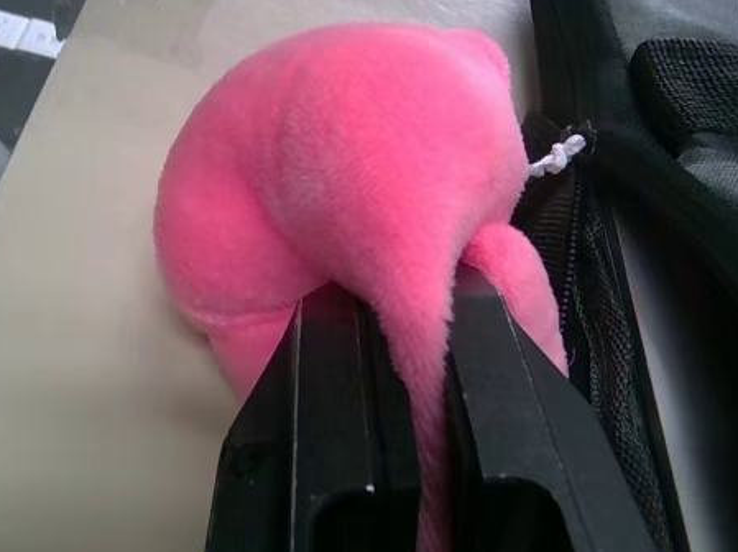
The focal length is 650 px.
> Give me the range from the camera to the spot at 332,71.
[A] 7.9 cm [B] 4.4 cm
A
> Could you estimate how far the pink plush toy at pixel 324,168 is from the camera?
[A] 17.3 cm [B] 7.5 cm [C] 11.4 cm
B
> Tell me the distance between the pink plush toy at pixel 324,168 and the spot at 99,547.
[A] 7.3 cm [B] 14.3 cm
A
